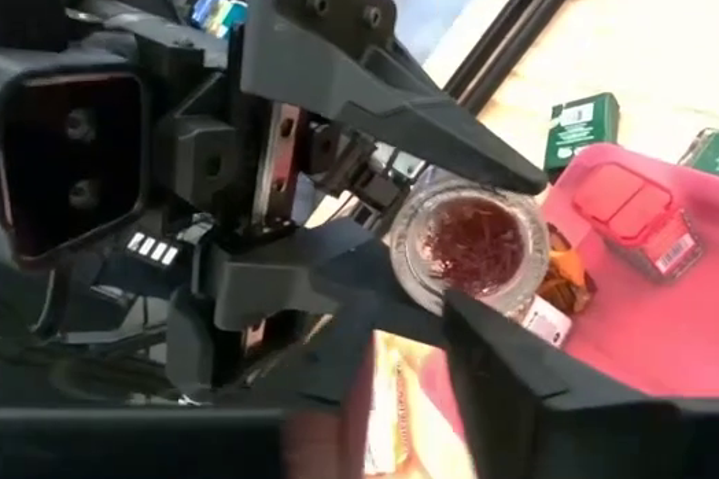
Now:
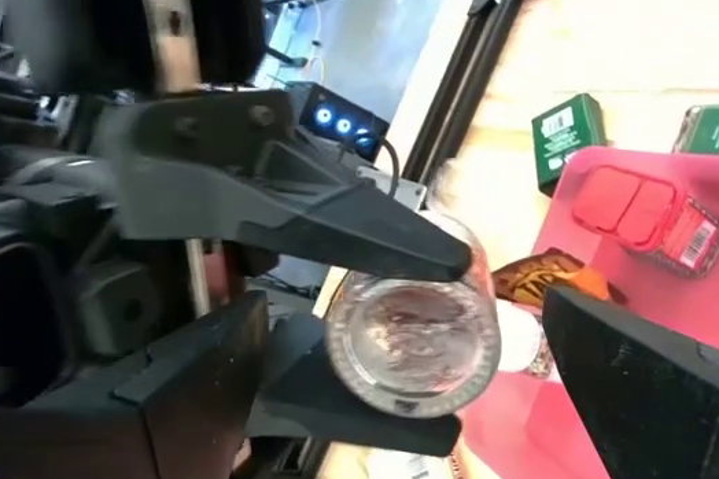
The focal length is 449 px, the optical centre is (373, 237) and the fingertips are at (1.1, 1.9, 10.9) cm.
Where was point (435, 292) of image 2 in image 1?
[497, 209]
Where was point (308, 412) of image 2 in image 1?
[352, 293]
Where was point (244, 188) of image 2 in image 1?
[361, 72]
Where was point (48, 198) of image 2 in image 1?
[163, 40]
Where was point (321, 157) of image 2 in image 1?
[415, 69]
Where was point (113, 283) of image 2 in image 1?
[209, 133]
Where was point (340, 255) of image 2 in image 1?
[434, 152]
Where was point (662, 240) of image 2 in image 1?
[646, 240]
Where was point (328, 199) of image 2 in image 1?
[425, 104]
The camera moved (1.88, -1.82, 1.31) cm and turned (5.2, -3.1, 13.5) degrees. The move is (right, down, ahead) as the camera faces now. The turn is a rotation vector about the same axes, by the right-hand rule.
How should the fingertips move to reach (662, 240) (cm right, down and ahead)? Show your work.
Match in image 1: (646, 240)
Lens distortion: small
With the camera's turn undone = (646, 240) rotated by (-5.2, 3.1, -13.5) degrees = (677, 212)
Parallax in y = 212 - 240 = -28 px
Pixels from centre = 212 - 237 = -25 px
Depth = (focal length * move down - pixels from centre * move ahead) / parallax = (449 * (-1.82) - (-25) * 1.31) / (-28) = (-817.18 - (-32.75)) / (-28) = -784.43 / (-28) = 28.0 cm
Right of the camera ~ 18.2 cm
Down from the camera ~ 0.2 cm
Offset = (right, down, depth) - fingertips = (18.2, 0.2, 28.0) - (1.1, 1.9, 10.9) = (17.1, -1.7, 17.1) cm
Between the fingers? no
